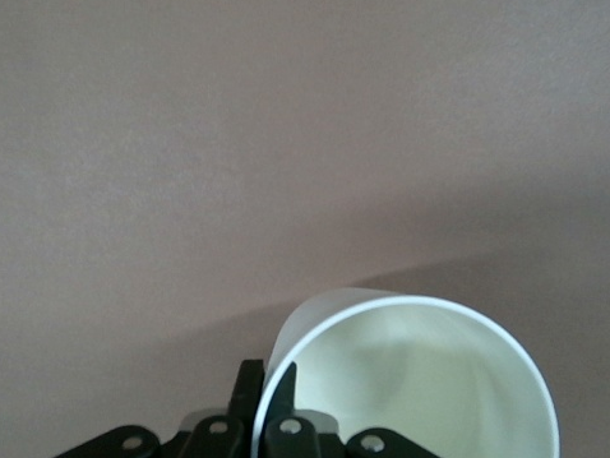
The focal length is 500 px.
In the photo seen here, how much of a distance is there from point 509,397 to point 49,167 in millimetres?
217

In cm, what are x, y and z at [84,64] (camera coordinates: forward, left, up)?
(23.0, 10.4, 7.8)

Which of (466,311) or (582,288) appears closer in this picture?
(466,311)

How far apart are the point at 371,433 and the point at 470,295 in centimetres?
14.0

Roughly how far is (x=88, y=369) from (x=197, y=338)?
5.5cm

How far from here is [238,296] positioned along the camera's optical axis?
0.24m

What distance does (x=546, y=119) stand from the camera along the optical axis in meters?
0.23

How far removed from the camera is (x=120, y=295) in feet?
0.78

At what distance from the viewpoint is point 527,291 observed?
23.8 centimetres

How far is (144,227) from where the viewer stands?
0.770 feet

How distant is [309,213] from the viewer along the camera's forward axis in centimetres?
23.5

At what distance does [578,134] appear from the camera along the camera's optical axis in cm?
23.5

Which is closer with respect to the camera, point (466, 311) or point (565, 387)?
point (466, 311)

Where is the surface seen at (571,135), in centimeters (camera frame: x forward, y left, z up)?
(23.5, -12.6, 4.4)

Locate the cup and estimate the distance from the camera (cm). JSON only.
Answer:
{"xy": [421, 408], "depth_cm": 19.0}

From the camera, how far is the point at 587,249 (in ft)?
0.78

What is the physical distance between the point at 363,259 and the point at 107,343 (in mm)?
129
